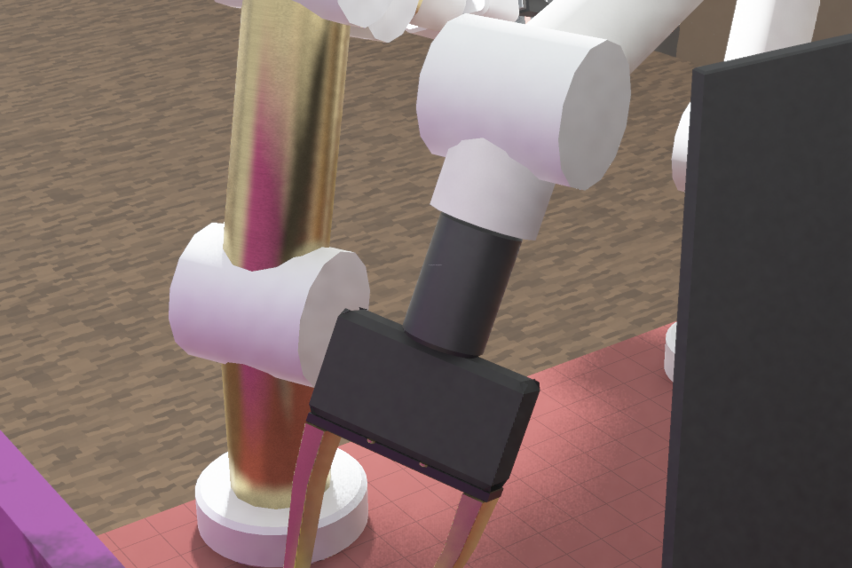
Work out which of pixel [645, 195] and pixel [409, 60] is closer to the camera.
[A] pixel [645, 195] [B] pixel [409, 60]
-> A
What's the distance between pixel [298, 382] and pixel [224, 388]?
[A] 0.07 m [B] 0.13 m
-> A
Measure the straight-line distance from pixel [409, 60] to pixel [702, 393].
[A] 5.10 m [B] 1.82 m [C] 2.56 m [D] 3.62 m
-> D
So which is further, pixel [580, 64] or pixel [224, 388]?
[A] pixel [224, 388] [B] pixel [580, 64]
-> A
